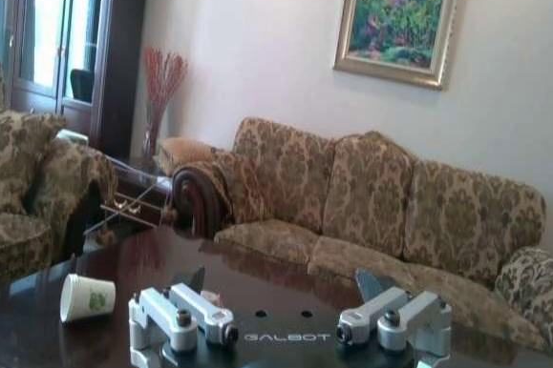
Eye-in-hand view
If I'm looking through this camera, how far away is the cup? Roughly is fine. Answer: Approximately 66cm.
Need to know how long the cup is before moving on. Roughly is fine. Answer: I make the cup about 11cm.
